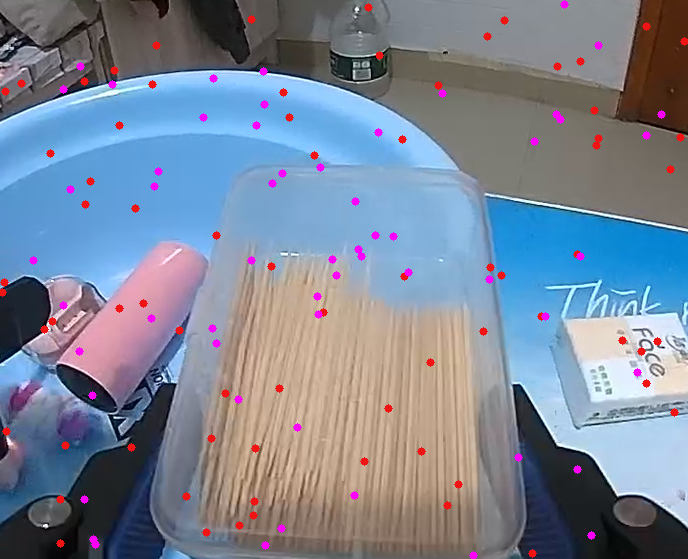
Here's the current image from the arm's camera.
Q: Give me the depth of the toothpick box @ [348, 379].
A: 11.4 centimeters
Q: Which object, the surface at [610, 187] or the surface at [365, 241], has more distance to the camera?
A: the surface at [610, 187]
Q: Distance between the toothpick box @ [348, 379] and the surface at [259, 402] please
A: 1.8 centimeters
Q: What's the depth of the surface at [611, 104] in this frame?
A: 143.6 centimeters
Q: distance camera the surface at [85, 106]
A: 26.9 centimeters
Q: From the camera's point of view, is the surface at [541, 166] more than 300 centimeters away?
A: no
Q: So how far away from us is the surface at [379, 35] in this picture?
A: 146.5 centimeters
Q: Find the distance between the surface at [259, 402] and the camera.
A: 10.9 centimeters
